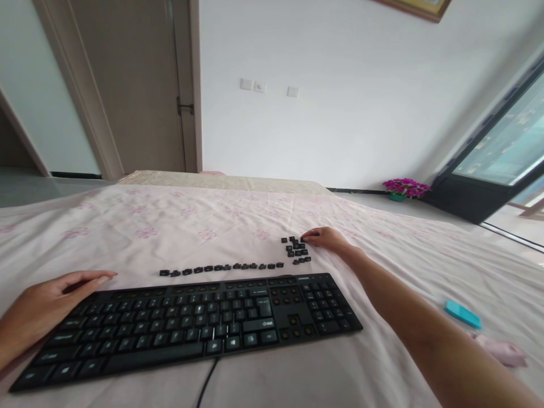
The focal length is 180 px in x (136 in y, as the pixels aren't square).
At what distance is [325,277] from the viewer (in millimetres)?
377

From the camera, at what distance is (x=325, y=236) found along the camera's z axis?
0.448 metres

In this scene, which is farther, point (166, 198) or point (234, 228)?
point (166, 198)

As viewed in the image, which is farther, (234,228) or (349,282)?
(234,228)

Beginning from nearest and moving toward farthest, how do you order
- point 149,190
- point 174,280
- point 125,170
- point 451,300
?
point 174,280 → point 451,300 → point 149,190 → point 125,170

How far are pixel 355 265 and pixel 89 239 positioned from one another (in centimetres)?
60.3

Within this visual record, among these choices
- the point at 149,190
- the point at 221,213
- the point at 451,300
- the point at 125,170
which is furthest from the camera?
the point at 125,170

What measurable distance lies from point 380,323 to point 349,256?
14.9 cm

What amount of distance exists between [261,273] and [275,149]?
1.580m

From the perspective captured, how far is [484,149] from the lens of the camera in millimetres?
2381

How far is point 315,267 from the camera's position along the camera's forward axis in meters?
0.421

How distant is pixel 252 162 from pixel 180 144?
798 millimetres

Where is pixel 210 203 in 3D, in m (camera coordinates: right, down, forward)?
(-0.226, -0.004, 0.650)

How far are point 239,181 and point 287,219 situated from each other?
45.3cm

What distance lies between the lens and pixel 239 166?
5.735 feet

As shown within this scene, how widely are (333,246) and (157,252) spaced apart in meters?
0.405

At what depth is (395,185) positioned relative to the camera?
234.6cm

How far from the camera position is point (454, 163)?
7.233ft

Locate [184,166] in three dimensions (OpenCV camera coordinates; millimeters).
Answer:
(-1002, -575, 1991)

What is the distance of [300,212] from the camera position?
2.247 feet

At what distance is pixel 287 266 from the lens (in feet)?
1.346

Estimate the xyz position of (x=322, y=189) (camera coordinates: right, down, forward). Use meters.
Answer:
(0.283, -0.106, 0.989)

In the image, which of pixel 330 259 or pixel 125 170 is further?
pixel 125 170
